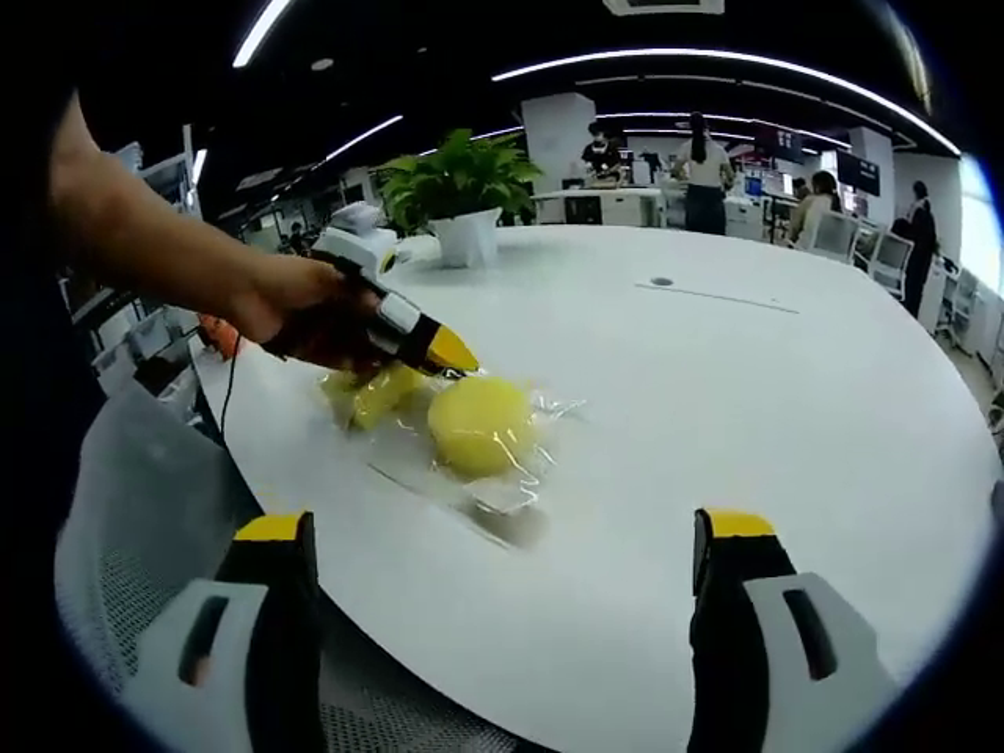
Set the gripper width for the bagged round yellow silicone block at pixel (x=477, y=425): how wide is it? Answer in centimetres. 8
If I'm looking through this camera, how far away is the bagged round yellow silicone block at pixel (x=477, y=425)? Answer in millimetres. 227
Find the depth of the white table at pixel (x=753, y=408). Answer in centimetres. 24
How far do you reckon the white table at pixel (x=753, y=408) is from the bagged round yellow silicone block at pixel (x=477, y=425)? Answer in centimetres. 25
